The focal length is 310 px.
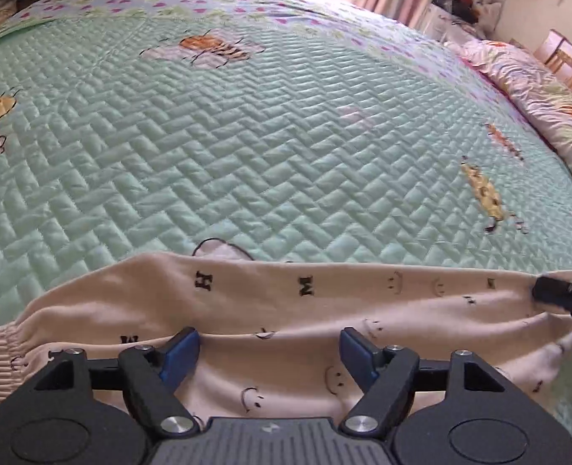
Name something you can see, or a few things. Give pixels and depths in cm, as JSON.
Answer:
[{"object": "green quilt", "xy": [224, 157], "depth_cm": 24.1}, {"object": "cream pants", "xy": [308, 304], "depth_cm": 16.1}]

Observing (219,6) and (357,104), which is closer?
(357,104)

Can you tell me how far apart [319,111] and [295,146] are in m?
0.082

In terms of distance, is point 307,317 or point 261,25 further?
point 261,25

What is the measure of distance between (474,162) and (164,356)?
452mm

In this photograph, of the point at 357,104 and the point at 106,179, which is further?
the point at 357,104

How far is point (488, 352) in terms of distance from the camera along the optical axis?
17.4 centimetres

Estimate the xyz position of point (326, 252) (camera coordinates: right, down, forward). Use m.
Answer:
(0.027, 0.014, 0.211)

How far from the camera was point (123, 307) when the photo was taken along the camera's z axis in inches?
5.18

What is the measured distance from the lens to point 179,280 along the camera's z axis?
0.473ft

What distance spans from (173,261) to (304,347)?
3.03 inches

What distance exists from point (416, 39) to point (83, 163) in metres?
1.220

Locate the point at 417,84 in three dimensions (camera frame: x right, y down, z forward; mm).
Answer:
(255, -289, 525)

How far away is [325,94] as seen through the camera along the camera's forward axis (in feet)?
1.187

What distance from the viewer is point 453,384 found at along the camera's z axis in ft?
0.232

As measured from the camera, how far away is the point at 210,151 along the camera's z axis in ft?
0.789

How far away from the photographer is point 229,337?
13.9 cm

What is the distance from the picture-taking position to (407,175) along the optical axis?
0.300 metres
